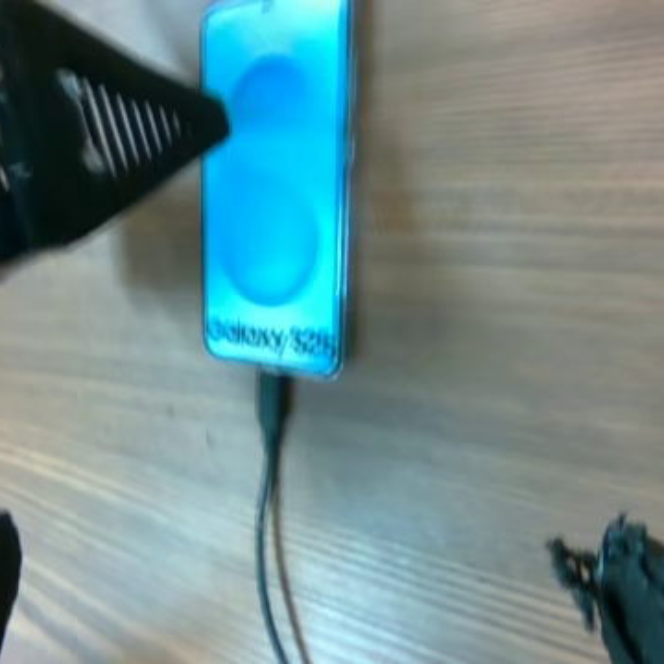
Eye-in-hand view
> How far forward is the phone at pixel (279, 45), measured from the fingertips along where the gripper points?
19 cm forward.
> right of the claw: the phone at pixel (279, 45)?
no
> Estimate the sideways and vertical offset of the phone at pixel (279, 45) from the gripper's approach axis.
1 cm left, then 8 cm up.
